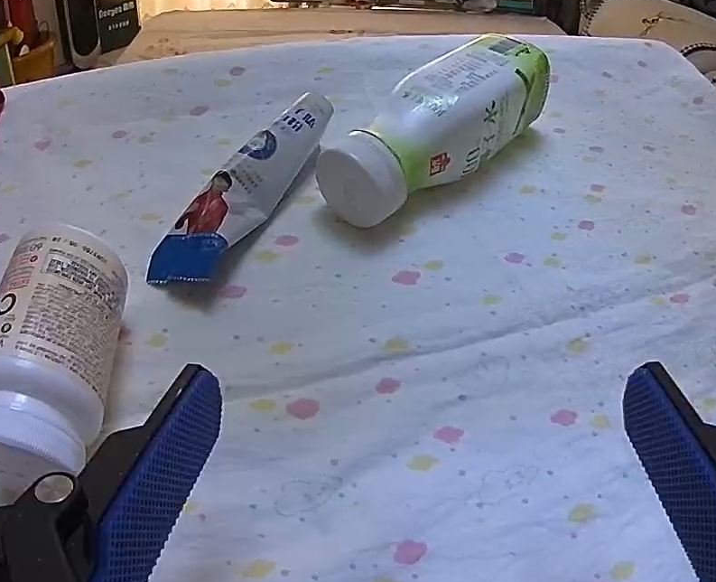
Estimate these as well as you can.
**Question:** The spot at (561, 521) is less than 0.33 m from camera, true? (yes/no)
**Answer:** yes

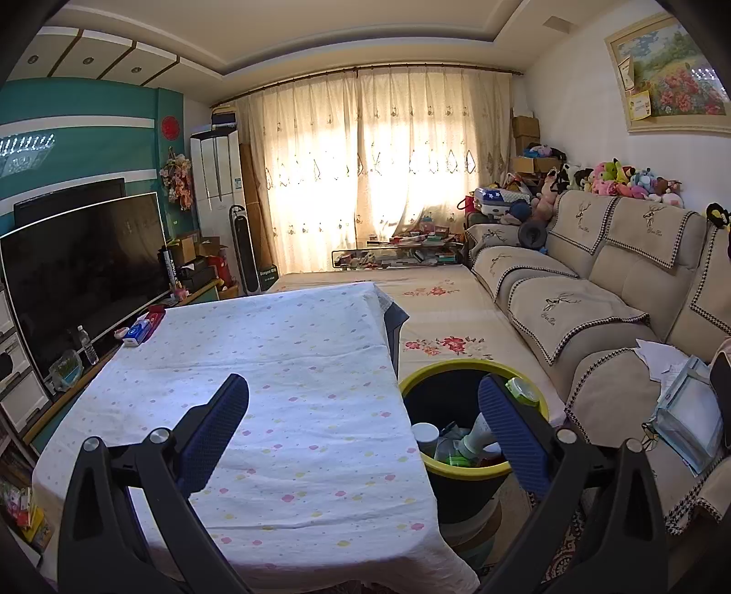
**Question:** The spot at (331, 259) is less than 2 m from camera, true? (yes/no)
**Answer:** no

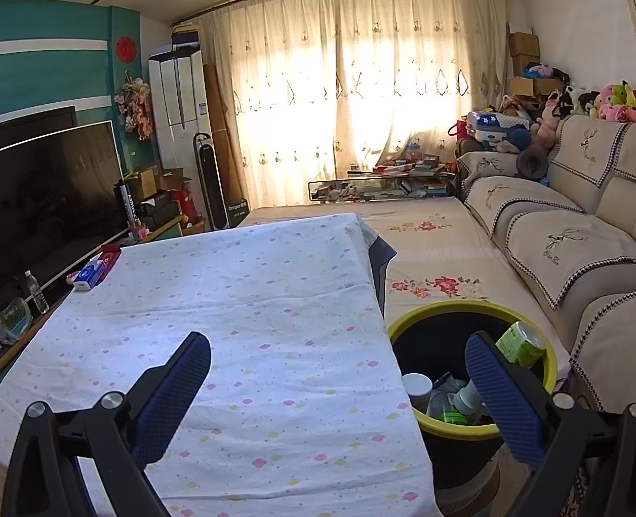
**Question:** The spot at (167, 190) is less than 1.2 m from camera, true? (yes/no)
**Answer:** no

